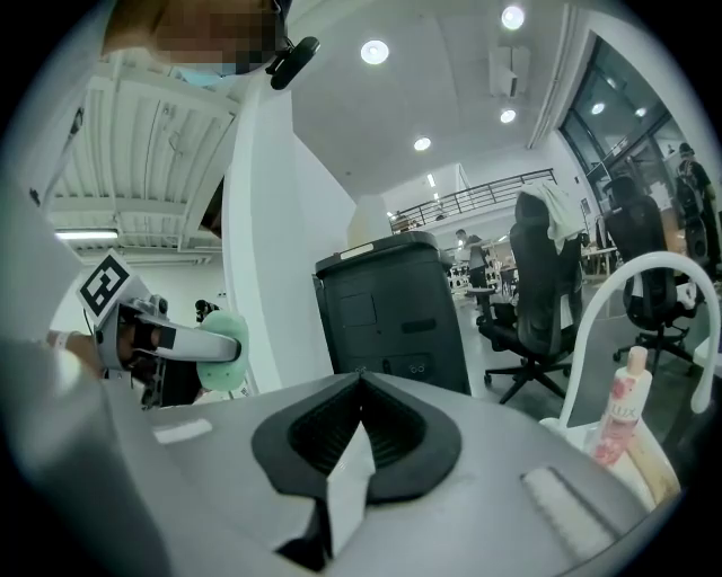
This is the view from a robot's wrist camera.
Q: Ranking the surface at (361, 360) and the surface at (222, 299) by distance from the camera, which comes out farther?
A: the surface at (222, 299)
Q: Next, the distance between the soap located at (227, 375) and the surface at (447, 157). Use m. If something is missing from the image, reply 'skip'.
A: approximately 6.93 metres
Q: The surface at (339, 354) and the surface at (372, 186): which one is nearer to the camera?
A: the surface at (339, 354)
